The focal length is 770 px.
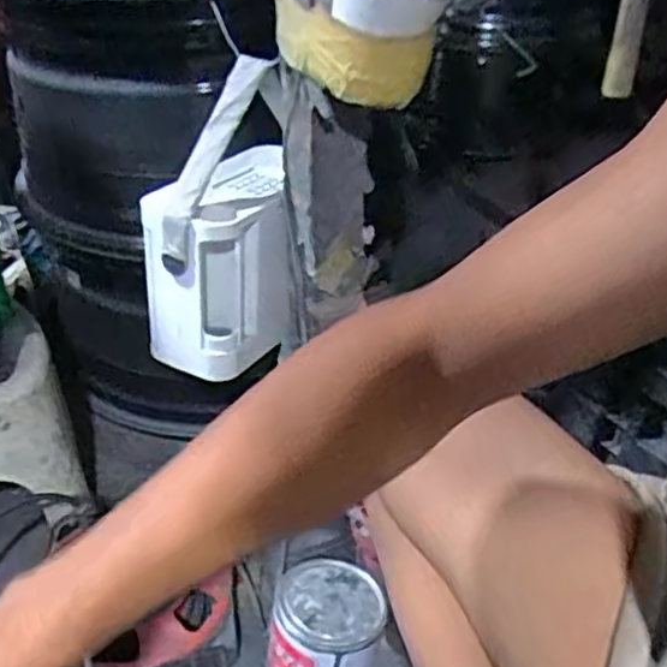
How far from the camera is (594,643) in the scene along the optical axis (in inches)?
17.79

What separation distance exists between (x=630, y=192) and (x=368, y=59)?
26.3 centimetres

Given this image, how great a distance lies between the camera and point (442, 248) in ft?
4.69

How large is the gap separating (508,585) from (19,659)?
0.29 m

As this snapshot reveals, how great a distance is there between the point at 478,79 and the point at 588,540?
1.20 meters

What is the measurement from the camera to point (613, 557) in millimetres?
469

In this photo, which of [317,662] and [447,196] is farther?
[447,196]

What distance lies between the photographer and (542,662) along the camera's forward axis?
46.2 centimetres

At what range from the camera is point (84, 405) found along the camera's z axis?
1040mm

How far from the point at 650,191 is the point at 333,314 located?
430 mm

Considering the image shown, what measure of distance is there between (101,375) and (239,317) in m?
0.43

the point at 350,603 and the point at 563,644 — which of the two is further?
the point at 350,603

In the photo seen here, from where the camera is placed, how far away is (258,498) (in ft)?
1.19

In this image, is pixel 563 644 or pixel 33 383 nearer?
pixel 563 644

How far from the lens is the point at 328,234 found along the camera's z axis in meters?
0.66

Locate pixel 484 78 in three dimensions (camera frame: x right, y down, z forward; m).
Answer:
(0.284, -0.483, 1.508)

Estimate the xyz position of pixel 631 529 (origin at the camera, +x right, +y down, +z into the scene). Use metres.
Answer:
(0.177, 0.118, 0.475)

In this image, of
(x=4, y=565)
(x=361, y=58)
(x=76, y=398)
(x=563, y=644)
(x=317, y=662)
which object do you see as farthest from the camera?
(x=76, y=398)

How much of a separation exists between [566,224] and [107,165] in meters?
0.66

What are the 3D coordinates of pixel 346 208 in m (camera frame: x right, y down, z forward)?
(0.010, -0.105, 0.655)

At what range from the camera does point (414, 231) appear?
138.9cm

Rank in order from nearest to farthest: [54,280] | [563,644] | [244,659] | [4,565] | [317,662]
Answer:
1. [563,644]
2. [317,662]
3. [244,659]
4. [4,565]
5. [54,280]

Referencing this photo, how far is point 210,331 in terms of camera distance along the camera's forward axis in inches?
27.06
